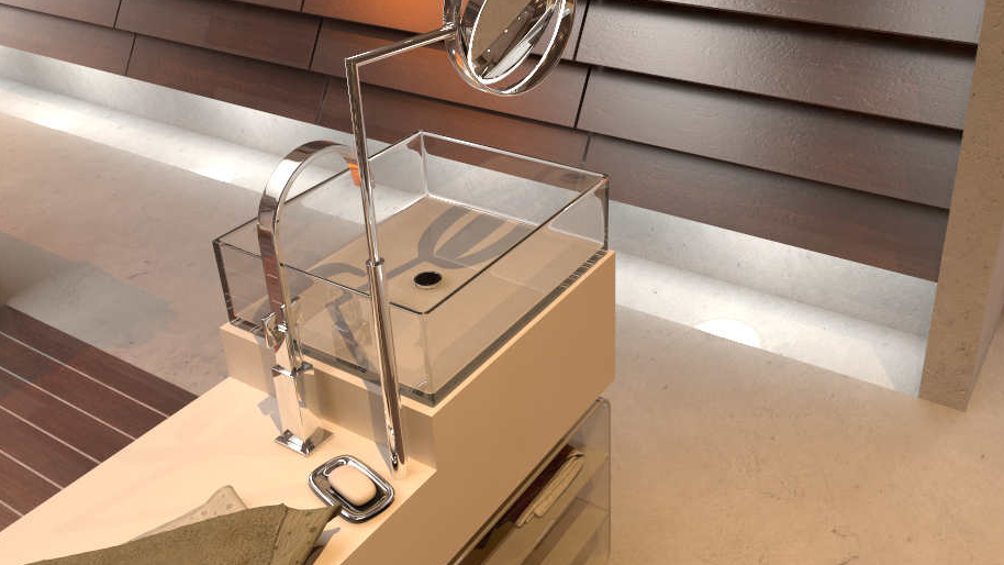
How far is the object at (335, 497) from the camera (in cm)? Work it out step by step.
Endpoints: (322, 464), (380, 512)
True span ≈ 8.5 cm
Span in the image = √((380 - 322)² + (512 - 464)²) = 75 px
Focal length ≈ 970 px
Depth = focal length × true span / span in the image = 970 × 8.5 / 75 = 109.9 cm
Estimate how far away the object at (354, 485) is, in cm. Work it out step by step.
Endpoints: (333, 469), (370, 500)
True span ≈ 5.4 cm
Span in the image = √((370 - 333)² + (500 - 469)²) = 48 px
Depth = focal length × true span / span in the image = 970 × 5.4 / 48 = 109.1 cm
